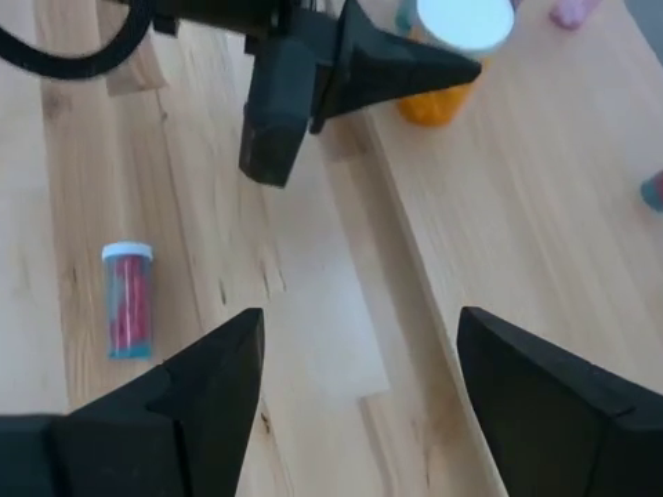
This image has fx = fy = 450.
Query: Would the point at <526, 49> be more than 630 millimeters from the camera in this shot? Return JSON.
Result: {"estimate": false}
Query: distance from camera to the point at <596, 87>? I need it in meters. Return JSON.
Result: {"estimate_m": 0.280}
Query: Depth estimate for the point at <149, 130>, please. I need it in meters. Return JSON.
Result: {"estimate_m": 0.298}
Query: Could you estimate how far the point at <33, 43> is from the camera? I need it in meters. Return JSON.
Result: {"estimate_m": 0.314}
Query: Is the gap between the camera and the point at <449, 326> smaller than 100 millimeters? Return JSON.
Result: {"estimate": false}
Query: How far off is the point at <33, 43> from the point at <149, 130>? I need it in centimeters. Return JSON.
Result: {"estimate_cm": 11.5}
